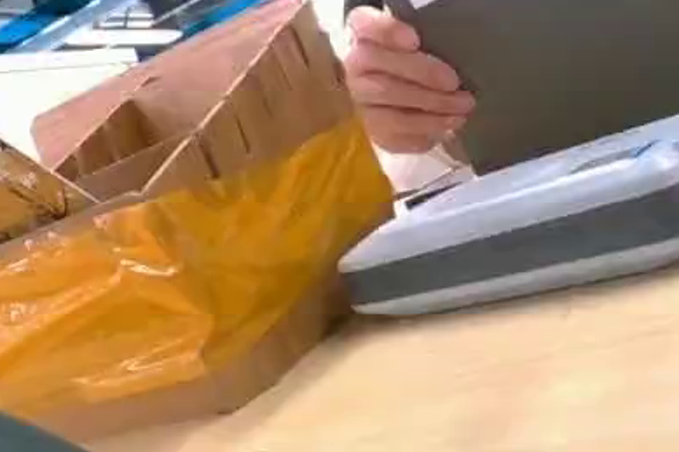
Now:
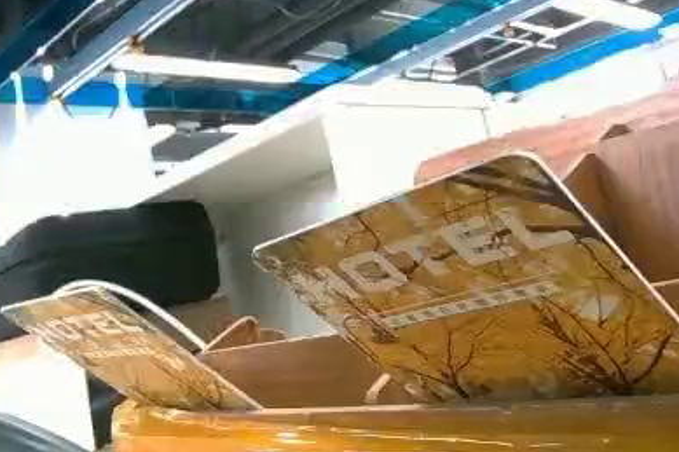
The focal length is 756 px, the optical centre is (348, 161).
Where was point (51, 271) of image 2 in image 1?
out of view
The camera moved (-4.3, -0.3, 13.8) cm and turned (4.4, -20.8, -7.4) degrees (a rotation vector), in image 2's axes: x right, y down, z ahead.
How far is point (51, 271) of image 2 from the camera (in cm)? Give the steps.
Same point in image 1: out of view, so can't triangulate
Depth by eye ≈ 70.6 cm
